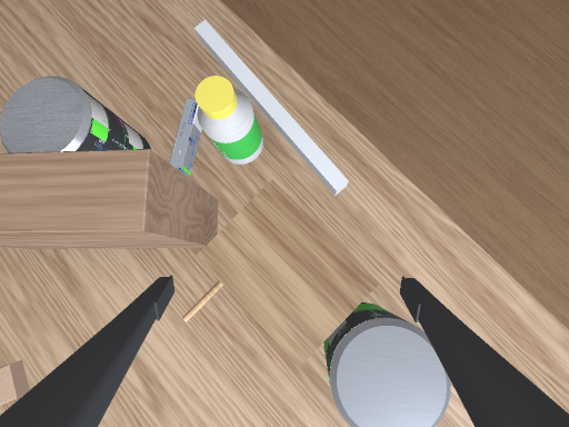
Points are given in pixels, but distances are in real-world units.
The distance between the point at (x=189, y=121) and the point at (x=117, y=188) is 6.3 inches.
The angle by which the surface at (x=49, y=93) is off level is 0 degrees.
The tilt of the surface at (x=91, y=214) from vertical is 90 degrees.
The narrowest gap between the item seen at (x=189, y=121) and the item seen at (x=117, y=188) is 1.0 inches.
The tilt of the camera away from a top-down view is 10 degrees.
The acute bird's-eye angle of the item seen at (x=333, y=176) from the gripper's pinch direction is 51 degrees.
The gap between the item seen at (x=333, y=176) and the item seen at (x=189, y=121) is 1.8 inches.
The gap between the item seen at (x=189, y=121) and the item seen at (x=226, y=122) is 0.8 inches.
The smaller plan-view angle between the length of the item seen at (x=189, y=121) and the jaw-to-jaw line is 78 degrees.
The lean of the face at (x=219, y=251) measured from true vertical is 90 degrees.
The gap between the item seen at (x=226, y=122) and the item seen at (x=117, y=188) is 1.6 inches.
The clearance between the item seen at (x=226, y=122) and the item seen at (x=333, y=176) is 0.6 inches.
